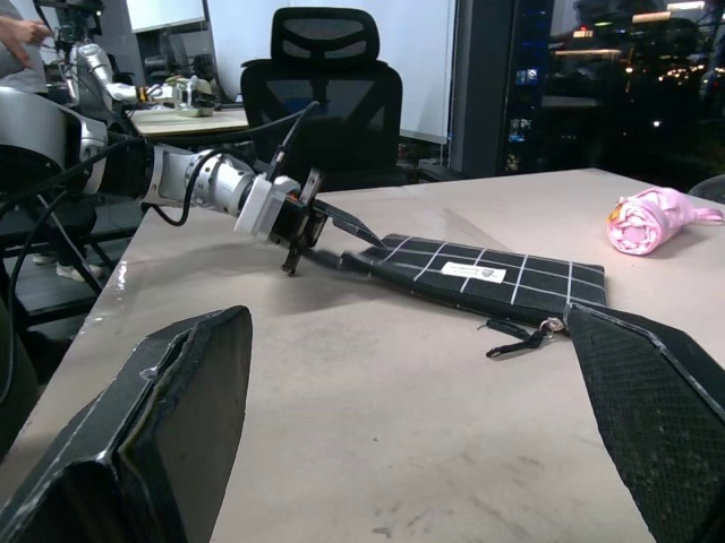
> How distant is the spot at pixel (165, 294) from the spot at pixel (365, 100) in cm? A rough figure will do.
85 cm.
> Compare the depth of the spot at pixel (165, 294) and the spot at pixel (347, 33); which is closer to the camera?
The spot at pixel (165, 294).
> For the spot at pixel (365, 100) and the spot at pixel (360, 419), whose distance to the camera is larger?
The spot at pixel (365, 100).
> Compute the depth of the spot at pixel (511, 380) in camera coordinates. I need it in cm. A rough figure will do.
28 cm.
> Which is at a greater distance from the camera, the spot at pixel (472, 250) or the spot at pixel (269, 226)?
The spot at pixel (472, 250).
